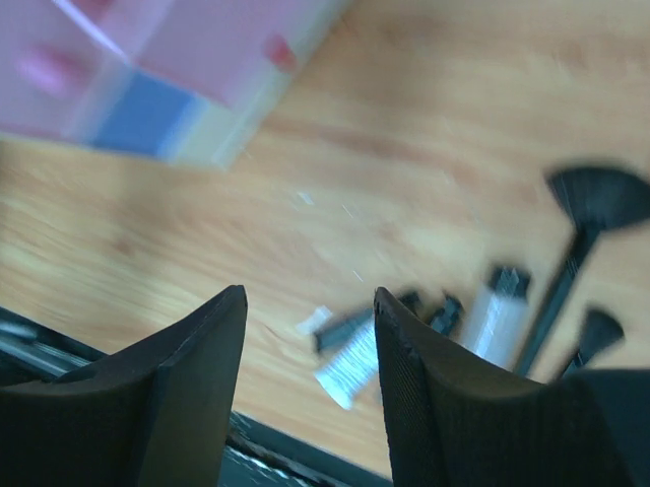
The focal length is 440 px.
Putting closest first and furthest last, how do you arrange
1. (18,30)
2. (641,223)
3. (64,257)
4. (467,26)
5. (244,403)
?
(18,30) → (641,223) → (467,26) → (244,403) → (64,257)

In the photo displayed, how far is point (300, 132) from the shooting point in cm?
37.5

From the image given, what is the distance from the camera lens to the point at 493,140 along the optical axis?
0.33 metres

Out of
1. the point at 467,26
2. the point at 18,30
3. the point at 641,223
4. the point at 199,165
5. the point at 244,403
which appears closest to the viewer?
the point at 18,30

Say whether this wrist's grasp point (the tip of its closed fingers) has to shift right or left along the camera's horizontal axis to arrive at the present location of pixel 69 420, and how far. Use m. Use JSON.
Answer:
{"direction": "left", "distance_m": 0.022}

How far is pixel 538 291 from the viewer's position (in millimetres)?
328

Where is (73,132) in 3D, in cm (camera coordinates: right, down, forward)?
(-13.8, -6.1, 23.7)

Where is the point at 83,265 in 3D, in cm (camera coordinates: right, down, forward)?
(-25.1, 2.3, 45.1)

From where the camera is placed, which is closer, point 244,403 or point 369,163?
point 369,163

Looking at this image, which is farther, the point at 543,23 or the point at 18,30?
the point at 543,23

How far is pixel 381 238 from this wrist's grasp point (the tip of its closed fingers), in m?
0.22

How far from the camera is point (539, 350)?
12.81 inches

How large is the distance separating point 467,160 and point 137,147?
0.787 ft

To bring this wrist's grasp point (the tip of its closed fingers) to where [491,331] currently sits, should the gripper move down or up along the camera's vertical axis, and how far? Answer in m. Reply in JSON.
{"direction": "down", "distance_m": 0.043}

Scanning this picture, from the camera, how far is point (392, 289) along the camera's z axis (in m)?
0.36

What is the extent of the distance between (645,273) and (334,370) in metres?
0.24

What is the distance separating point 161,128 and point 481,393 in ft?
0.93

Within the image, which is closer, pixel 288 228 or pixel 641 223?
pixel 641 223

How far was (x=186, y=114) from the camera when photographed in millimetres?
301

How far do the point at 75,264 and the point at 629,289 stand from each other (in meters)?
0.50

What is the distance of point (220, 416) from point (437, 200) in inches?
10.62

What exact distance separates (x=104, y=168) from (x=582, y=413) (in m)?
0.48

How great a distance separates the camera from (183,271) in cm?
41.7

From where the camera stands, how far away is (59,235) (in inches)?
18.04

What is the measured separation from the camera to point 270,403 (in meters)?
0.40

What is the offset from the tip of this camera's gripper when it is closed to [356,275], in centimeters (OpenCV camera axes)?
(3.3, 0.8, 21.9)

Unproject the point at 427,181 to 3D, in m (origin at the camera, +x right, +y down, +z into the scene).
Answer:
(0.081, -0.050, 0.347)
